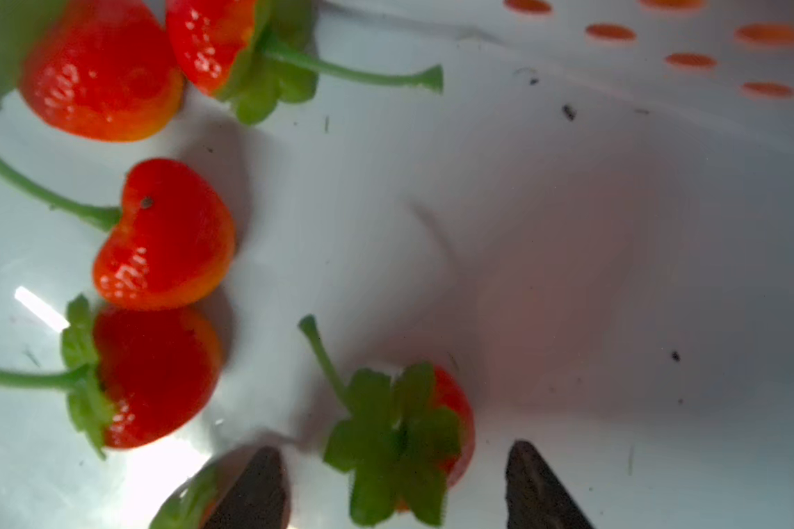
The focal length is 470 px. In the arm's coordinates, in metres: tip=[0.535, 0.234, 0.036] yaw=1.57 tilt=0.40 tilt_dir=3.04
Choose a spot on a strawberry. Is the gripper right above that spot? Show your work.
Strawberry: pixel (144, 360)
Spot straight below the gripper: (402, 474)
Gap right in the image ≈ -0.049 m
Gap up in the image ≈ 0.023 m
Image right, in the arm's axes = (cos(yaw), sin(yaw)) = (cos(1.57), sin(1.57)) = (0.001, 1.000)
Image up, in the arm's axes = (-sin(yaw), cos(yaw)) = (-1.000, 0.001)
Move = gap right × image right + gap up × image up = -0.049 × (0.001, 1.000) + 0.023 × (-1.000, 0.001) = (-0.023, -0.049) m
New position = tip + move = (0.535, 0.234) + (-0.023, -0.049) = (0.512, 0.185) m
Distance to move = √((-0.023)² + (-0.049)²) = 0.054 m
Lined up (within 0.02 m)? 0.054 ≥ 0.02, so no
